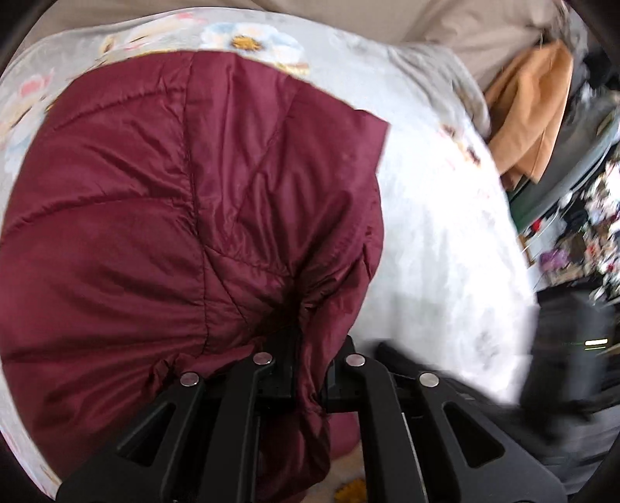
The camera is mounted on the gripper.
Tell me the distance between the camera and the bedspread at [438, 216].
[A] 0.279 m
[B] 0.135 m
[A] 0.279 m
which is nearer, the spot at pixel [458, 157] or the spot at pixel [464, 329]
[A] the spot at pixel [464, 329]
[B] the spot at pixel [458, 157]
[A] the spot at pixel [464, 329]
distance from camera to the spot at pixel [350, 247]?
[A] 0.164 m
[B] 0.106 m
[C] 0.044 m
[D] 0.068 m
[B] 0.106 m
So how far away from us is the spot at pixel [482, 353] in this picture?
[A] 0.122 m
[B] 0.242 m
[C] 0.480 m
[B] 0.242 m
